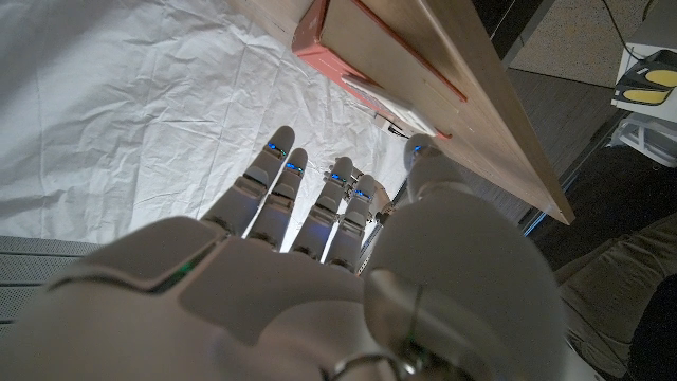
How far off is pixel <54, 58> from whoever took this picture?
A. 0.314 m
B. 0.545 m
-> B
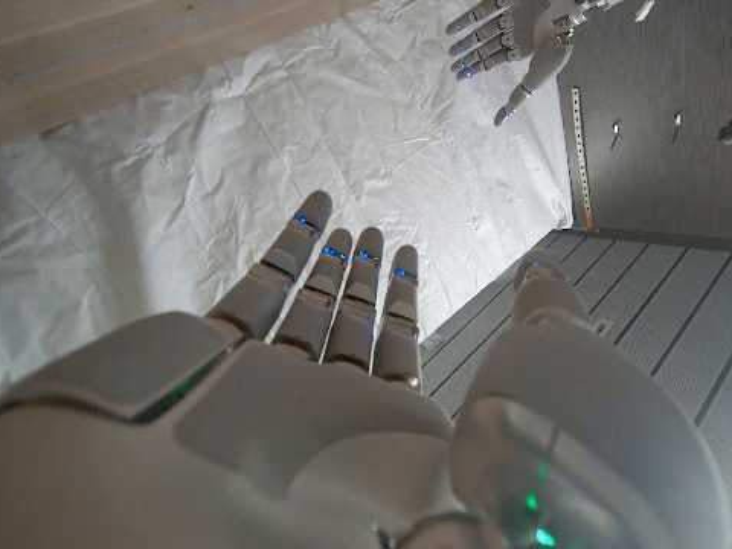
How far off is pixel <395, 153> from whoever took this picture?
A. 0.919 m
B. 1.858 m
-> A
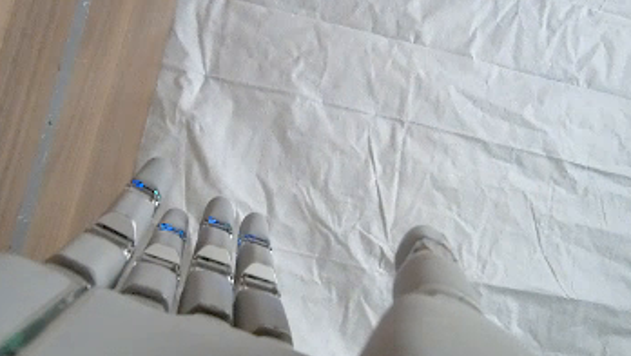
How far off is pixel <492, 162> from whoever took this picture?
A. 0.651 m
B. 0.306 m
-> A
